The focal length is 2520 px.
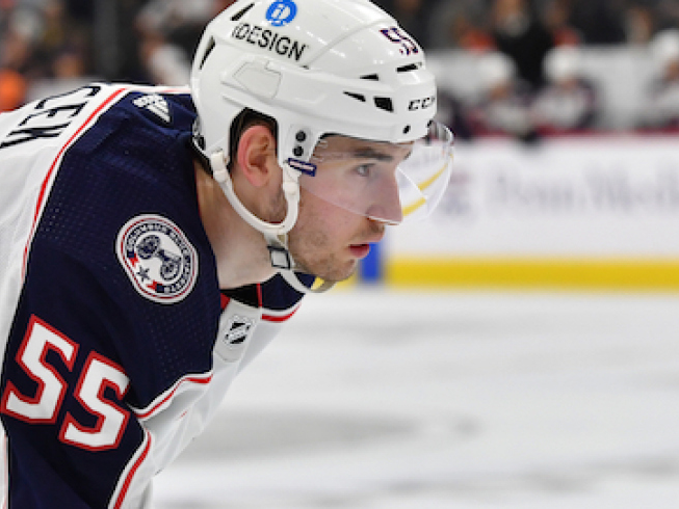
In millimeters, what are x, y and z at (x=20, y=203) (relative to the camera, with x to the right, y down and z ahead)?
(-466, -75, 3680)

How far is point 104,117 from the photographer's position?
3.99 m

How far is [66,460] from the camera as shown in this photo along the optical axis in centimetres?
358

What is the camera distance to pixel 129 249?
360 centimetres

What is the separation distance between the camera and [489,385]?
11.6 metres

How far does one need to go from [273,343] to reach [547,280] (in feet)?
17.4

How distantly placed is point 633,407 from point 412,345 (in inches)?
129

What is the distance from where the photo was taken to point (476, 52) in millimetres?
21249

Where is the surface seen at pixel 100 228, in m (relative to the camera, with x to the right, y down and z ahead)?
(-0.34, -0.04, 3.60)

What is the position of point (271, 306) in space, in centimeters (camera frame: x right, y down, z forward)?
(-13, 10, 481)

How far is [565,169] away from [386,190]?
14.8m

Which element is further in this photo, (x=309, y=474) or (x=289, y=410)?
(x=289, y=410)

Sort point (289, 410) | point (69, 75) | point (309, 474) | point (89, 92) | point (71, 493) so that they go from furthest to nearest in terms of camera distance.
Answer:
1. point (69, 75)
2. point (289, 410)
3. point (309, 474)
4. point (89, 92)
5. point (71, 493)

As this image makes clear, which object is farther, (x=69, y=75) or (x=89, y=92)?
(x=69, y=75)

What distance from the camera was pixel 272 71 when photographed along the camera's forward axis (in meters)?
4.01

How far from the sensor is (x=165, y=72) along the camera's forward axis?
72.0ft

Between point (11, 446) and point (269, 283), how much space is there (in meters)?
1.23

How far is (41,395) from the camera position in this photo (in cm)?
353

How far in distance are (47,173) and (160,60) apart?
18409 mm

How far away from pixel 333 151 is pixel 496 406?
6674 millimetres

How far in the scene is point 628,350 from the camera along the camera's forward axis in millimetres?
13471

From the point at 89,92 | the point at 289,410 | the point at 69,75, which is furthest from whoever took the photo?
the point at 69,75

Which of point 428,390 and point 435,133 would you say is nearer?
point 435,133
